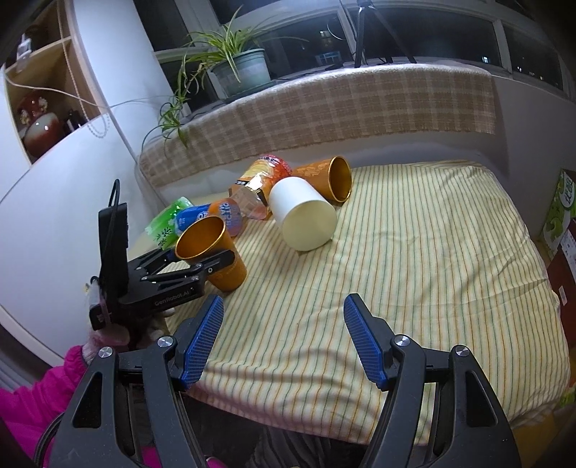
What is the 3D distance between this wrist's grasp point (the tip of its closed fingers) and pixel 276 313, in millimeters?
123

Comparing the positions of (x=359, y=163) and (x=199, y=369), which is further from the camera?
(x=359, y=163)

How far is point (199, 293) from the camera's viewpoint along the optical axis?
187mm

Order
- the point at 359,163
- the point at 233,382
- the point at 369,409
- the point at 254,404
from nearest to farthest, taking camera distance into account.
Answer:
1. the point at 369,409
2. the point at 254,404
3. the point at 233,382
4. the point at 359,163

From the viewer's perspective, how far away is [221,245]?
24.4 cm

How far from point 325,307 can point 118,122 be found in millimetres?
769

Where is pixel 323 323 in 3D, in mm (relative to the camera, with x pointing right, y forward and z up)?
(40, 214, -86)

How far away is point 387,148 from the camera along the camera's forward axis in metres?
0.38

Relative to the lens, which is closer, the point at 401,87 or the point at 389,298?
the point at 389,298

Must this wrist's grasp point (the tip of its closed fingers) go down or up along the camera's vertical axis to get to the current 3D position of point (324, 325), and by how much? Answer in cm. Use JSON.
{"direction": "down", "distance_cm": 5.2}

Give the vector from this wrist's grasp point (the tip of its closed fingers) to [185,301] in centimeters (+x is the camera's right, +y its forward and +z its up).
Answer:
(-9.0, 5.2, -1.9)

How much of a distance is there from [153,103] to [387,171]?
0.80m

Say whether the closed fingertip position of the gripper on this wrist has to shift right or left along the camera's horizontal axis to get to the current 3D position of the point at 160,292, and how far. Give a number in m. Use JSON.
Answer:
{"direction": "left", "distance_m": 0.109}

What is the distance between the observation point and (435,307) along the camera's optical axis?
0.574 ft

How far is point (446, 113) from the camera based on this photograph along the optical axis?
0.905ft

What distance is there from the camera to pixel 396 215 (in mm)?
284

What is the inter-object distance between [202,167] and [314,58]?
0.87 metres

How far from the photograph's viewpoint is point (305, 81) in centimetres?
33.3

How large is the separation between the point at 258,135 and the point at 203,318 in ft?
1.41

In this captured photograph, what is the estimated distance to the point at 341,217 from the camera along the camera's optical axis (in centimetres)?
32.2

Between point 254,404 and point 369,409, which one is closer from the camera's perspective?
point 369,409

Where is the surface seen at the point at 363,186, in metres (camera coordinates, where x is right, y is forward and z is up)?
(0.137, 0.361, 0.093)

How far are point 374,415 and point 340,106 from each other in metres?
0.45

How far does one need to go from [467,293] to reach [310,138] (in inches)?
14.92

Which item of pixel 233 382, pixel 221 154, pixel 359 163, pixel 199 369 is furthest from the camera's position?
pixel 221 154

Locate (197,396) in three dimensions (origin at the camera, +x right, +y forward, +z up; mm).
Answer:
(-110, 215, -201)

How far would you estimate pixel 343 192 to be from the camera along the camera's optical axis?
0.36 m
